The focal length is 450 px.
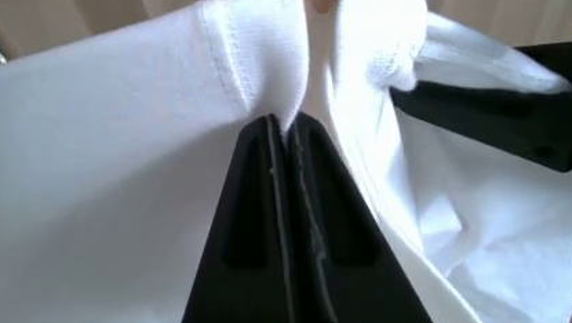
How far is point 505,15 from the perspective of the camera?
1101 mm

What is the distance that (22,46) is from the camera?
54.2 centimetres

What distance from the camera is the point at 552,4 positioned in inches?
46.88

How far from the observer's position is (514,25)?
1.154 meters

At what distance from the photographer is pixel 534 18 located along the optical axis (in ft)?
3.903
